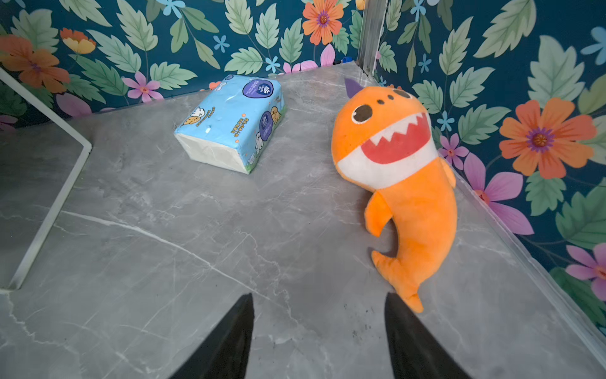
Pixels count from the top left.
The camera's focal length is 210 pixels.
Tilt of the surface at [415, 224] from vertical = 37°
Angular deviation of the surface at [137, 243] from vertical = 90°
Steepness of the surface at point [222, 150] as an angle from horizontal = 87°
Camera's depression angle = 56°
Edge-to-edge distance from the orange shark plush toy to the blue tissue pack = 0.099 m
